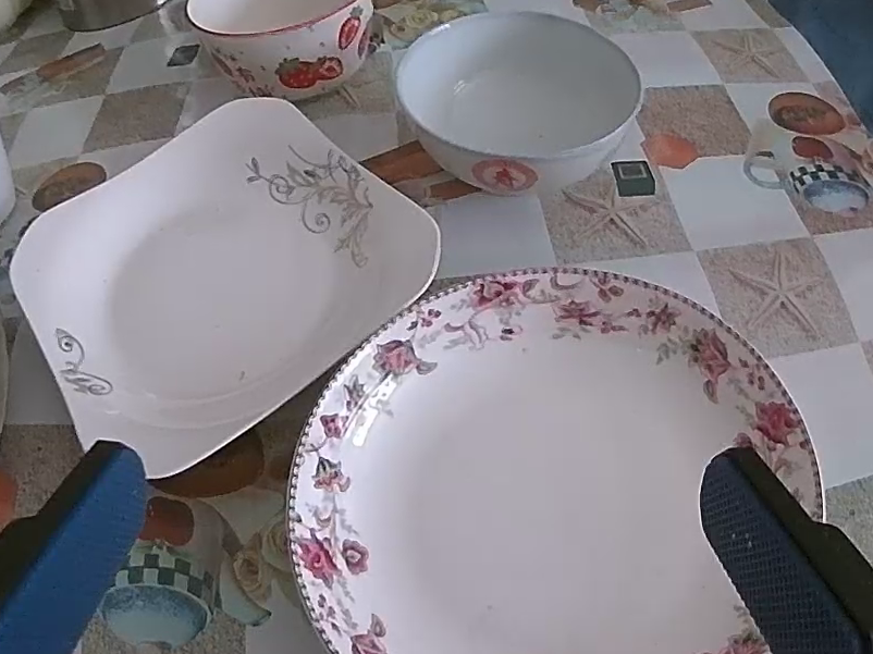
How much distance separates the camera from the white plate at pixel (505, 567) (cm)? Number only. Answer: 20.9
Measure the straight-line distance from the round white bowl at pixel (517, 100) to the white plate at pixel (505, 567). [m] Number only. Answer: 0.223
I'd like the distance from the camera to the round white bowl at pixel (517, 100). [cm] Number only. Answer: 33.2
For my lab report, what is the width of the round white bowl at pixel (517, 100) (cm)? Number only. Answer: 11.1
